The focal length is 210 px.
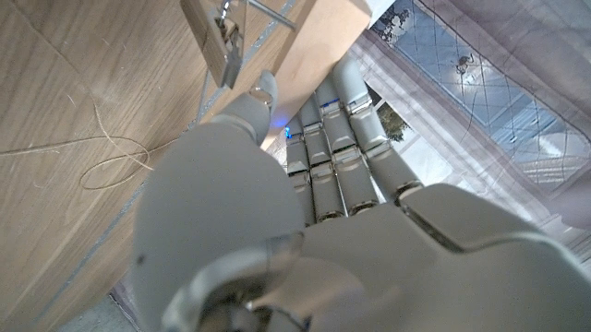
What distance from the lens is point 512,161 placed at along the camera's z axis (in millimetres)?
474

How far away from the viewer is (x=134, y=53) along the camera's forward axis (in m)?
0.215

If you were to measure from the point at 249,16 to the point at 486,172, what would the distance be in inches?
23.43

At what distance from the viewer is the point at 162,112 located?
306 mm

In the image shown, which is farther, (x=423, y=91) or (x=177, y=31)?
(x=423, y=91)

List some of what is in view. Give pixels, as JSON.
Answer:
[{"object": "clip", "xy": [226, 41]}]

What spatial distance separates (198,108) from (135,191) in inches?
8.34

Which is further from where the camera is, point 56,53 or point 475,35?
point 475,35

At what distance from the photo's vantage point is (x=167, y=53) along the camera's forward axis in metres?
0.240

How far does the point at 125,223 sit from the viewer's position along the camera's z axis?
0.482 m

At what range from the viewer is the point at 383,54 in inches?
21.36

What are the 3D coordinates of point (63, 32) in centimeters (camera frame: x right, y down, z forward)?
(-18.3, -10.2, 16.5)

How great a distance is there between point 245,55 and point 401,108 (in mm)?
408

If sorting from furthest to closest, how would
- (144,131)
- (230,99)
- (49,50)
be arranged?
1. (230,99)
2. (144,131)
3. (49,50)

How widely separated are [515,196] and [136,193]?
0.841 metres

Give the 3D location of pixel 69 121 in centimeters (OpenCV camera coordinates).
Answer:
(-23.6, -4.9, 21.9)

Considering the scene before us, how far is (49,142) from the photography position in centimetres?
22.0

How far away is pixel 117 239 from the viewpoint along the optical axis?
51.6cm
